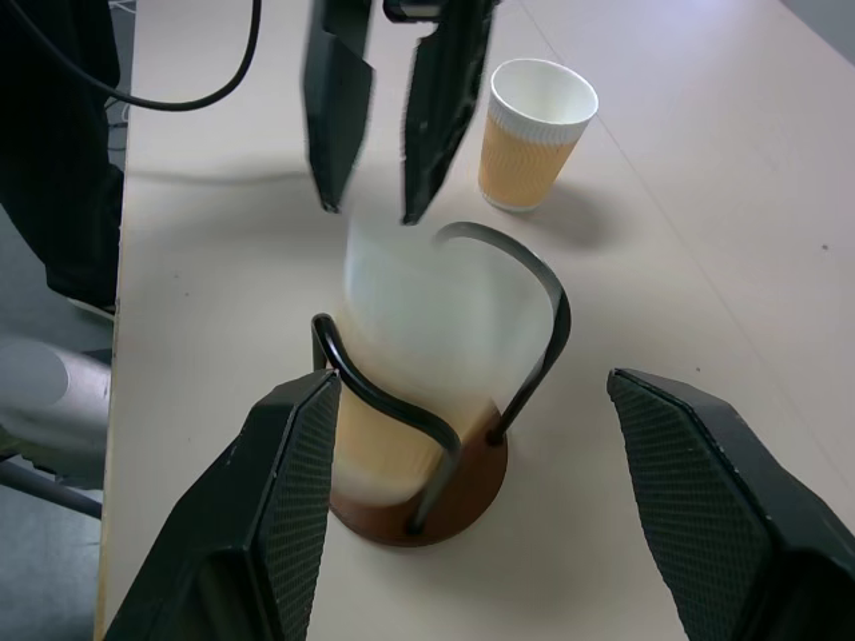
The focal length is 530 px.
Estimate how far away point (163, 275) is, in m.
0.314
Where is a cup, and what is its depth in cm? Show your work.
Position in the image: (544, 103)
Endpoints: (483, 194), (560, 66)
Span in pixels = √((560 − 483)² + (194 − 66)²) = 149 px
Actual span ≈ 10.1 cm
Depth = focal length × actual span ÷ span in pixels = 530 × 10.1 ÷ 149 = 35.9 cm
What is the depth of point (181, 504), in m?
0.065
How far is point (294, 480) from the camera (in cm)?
7.1
